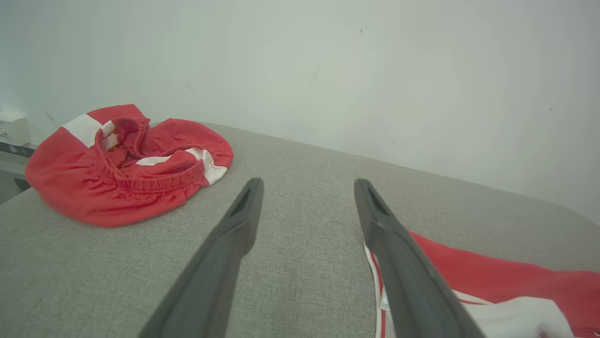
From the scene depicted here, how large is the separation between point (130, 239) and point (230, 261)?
19.7 cm

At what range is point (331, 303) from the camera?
0.642 feet

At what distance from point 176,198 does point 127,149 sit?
0.132 meters

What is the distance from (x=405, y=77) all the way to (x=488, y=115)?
0.881 feet

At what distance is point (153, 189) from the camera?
0.775 ft

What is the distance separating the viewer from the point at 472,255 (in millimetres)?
253

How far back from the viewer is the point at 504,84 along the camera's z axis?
0.566 m

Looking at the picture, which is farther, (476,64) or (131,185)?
(476,64)

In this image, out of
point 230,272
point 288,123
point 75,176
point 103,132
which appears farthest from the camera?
point 288,123

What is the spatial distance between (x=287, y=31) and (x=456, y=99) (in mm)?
474

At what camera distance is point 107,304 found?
16.4 cm

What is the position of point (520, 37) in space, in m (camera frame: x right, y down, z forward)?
(0.539, -0.343, 0.514)

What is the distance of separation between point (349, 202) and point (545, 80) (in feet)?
2.273

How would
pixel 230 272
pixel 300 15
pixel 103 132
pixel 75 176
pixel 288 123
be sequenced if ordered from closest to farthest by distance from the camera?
pixel 230 272 → pixel 75 176 → pixel 103 132 → pixel 300 15 → pixel 288 123

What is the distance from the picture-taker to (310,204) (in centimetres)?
29.0

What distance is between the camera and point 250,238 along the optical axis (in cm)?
8.5

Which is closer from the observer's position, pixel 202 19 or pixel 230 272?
pixel 230 272

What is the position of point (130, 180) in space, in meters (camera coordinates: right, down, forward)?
(-0.175, 0.003, 0.228)

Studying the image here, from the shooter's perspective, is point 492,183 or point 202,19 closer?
point 202,19

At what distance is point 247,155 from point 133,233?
0.646 ft

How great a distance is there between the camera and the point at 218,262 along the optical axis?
66 mm

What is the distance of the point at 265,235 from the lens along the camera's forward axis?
0.776 feet

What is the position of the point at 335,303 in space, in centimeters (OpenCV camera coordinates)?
(3.2, 11.1, 19.6)
